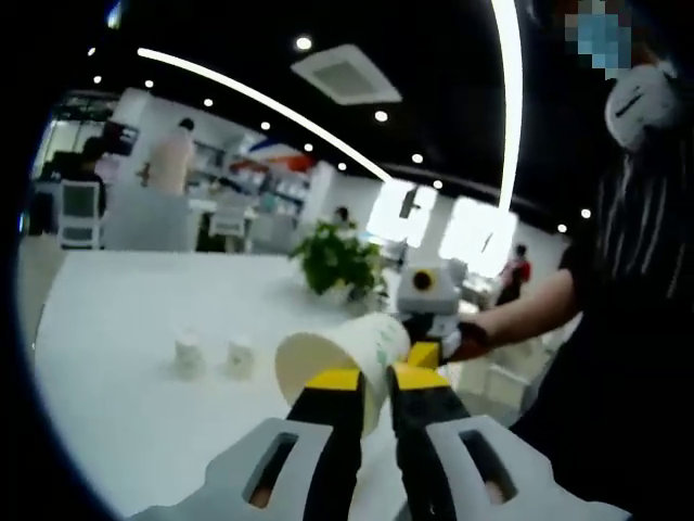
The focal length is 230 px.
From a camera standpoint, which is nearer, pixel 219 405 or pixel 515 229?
pixel 219 405

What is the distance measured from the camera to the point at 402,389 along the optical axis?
8.7 centimetres

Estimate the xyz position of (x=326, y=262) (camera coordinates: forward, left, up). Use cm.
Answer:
(77.2, 15.4, 1.8)

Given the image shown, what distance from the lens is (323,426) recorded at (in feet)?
0.198

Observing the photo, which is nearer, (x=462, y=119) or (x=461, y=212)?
(x=462, y=119)

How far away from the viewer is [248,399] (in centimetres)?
33.5

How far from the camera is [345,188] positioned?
6483 mm

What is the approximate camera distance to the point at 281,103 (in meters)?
3.073

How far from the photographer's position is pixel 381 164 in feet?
17.241

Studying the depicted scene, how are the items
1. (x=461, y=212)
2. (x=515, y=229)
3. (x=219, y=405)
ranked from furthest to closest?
1. (x=461, y=212)
2. (x=515, y=229)
3. (x=219, y=405)

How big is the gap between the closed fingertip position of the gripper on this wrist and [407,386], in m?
0.040

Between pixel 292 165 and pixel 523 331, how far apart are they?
6.198m

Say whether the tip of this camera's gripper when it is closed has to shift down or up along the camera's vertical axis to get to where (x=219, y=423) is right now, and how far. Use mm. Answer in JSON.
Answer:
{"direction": "down", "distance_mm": 206}

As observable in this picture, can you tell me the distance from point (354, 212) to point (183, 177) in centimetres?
499.2

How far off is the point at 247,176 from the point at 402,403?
18.517 feet

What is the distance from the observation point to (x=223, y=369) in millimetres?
374

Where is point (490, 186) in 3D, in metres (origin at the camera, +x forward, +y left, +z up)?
(4.288, -2.534, 1.745)

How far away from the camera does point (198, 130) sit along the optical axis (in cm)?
309.1

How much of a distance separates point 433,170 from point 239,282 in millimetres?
4951

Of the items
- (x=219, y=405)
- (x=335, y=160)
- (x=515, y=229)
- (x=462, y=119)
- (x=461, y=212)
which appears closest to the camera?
(x=219, y=405)

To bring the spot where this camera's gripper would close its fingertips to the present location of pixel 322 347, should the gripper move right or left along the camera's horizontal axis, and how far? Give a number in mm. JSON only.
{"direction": "left", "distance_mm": 22}

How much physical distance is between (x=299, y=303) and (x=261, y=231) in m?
2.321

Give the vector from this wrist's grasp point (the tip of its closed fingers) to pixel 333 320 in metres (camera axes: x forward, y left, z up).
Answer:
(0.678, 0.137, -0.139)

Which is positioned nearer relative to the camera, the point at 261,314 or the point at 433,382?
the point at 433,382

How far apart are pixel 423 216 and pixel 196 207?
497.8 cm

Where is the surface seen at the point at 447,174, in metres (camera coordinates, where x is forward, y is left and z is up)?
(4.638, -1.651, 2.061)

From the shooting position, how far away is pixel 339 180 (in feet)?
21.586
